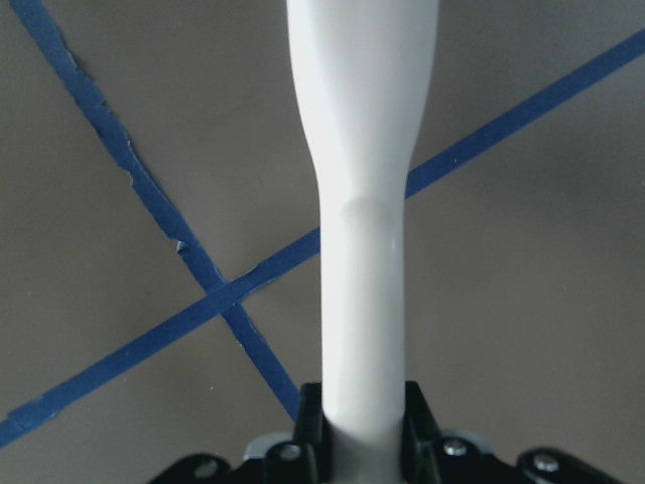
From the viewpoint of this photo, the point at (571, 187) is 22.0 cm away.
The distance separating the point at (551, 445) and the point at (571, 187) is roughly 13.7 cm.
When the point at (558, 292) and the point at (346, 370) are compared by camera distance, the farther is the point at (558, 292).
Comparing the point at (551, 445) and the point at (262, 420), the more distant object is the point at (551, 445).
